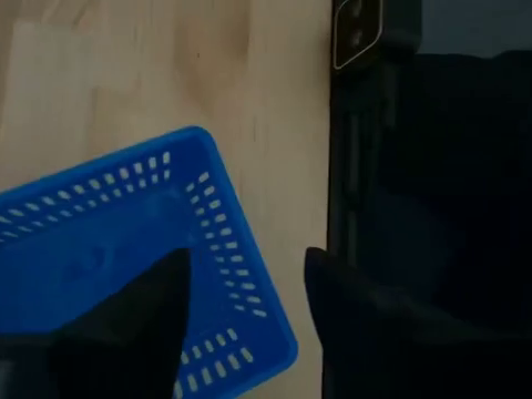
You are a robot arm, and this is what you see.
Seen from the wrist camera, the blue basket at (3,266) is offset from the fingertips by 4.9in left.
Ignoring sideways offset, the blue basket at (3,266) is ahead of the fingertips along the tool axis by 2.8in.
